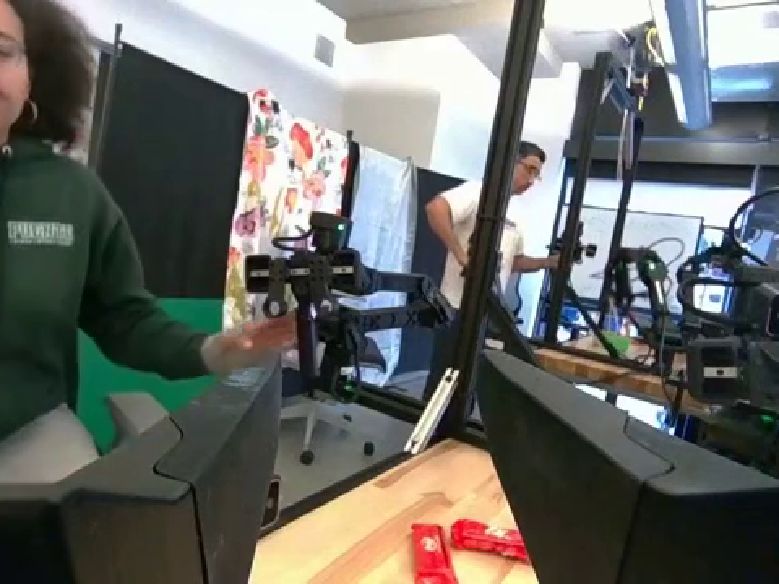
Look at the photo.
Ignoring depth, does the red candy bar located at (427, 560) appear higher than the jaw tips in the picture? No.
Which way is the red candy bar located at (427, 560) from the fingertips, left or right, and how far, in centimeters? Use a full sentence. To be in line with the red candy bar located at (427, 560), the fingertips should slide 6.5 centimeters to the right.
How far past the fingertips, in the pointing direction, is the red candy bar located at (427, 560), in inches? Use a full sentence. The red candy bar located at (427, 560) lies ahead of the gripper tips, along the gripper axis, by 10.3 inches.
